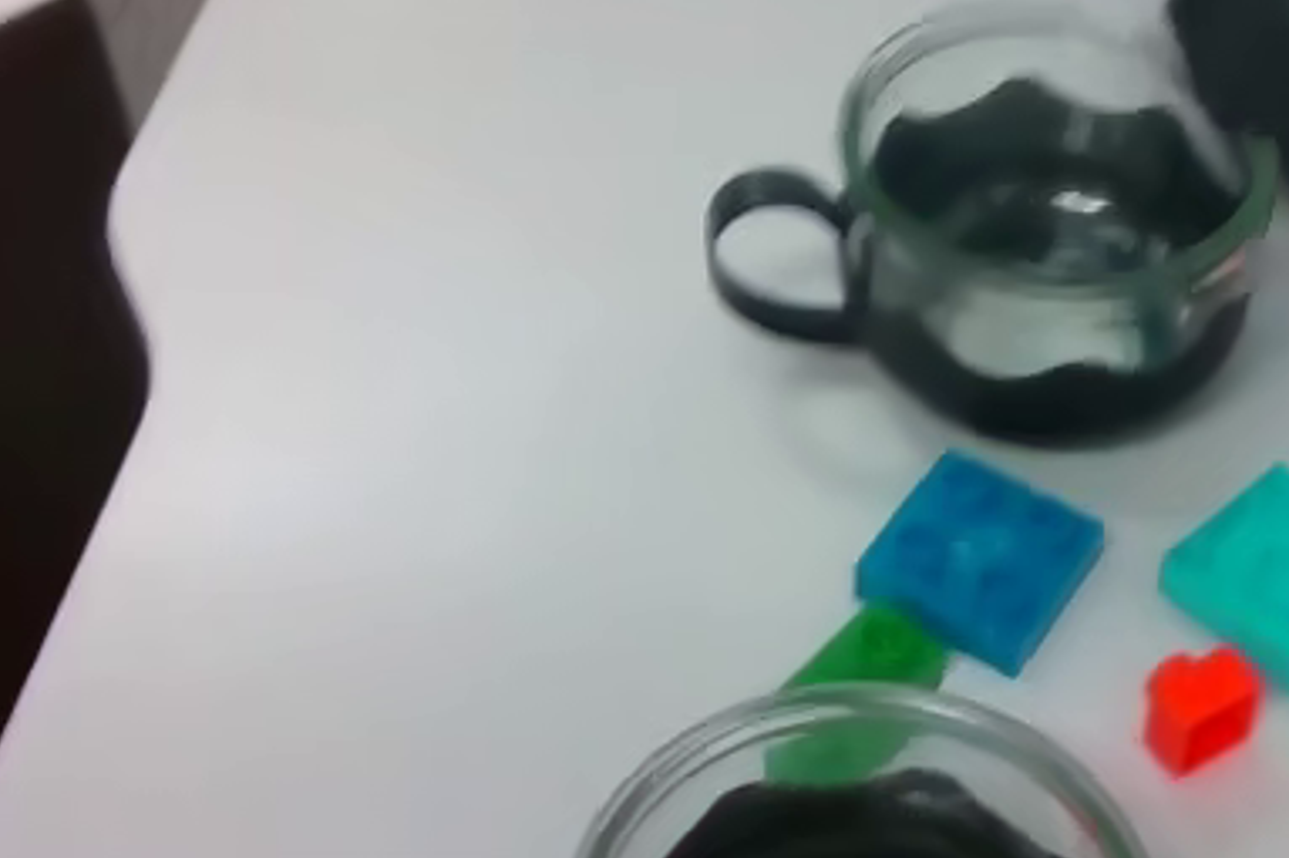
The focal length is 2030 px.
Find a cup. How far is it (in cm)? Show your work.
Pixel: (1044, 220)
Opposite edges: (838, 132), (1239, 323)
Apparent span = sqrt((1239 - 838)^2 + (323 - 132)^2) = 444 px
Physical span ≈ 7.7 cm
Distance = focal length * physical span / apparent span = 2030 * 7.7 / 444 = 35.2 cm
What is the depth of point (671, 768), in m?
0.270
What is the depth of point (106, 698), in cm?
32.5
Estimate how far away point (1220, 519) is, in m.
0.345
